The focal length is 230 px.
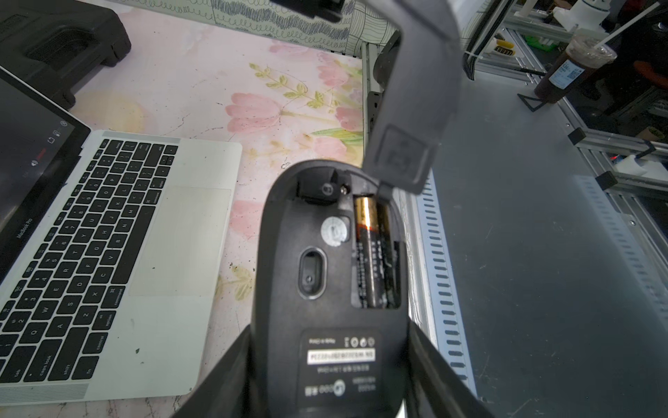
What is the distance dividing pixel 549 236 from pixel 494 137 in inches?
8.76

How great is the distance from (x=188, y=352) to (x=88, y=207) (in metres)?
0.216

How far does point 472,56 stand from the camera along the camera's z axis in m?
0.635

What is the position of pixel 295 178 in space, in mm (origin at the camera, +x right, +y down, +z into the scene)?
(-13, -9, 93)

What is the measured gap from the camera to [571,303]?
13.55 inches

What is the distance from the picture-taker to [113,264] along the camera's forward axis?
0.875 ft

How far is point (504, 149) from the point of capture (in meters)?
0.500

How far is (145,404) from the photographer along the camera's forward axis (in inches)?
8.71

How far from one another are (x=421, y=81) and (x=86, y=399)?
0.345 meters

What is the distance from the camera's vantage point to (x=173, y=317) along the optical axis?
252 mm

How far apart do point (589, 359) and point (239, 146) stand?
566 millimetres

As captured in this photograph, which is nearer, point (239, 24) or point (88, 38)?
point (88, 38)

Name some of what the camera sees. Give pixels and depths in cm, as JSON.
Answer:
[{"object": "white label", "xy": [340, 356], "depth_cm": 7.4}, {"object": "upturned mouse", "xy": [289, 231], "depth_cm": 8.1}, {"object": "black-and-gold battery", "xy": [372, 253], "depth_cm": 8.9}]

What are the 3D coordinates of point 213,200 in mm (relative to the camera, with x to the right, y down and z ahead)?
(-162, -3, 326)

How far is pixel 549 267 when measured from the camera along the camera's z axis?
1.213 ft

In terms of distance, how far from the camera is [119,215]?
0.968 feet

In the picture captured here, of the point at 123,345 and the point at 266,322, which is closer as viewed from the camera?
the point at 266,322

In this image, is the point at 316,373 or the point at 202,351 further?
the point at 202,351
